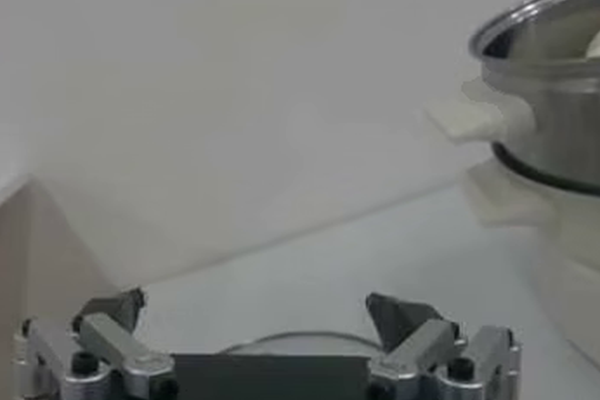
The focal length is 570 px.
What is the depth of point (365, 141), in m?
0.688
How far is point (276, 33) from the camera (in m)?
0.660
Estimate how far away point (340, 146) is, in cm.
69.2
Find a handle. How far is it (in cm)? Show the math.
Position in the image: (507, 205)
Endpoints: (486, 226), (519, 182)
Span in pixels = sqrt((519 - 486)**2 + (226 - 182)**2) = 55 px
True span ~ 3.5 cm
Depth = focal length * true span / span in pixels = 570 * 3.5 / 55 = 36.3 cm
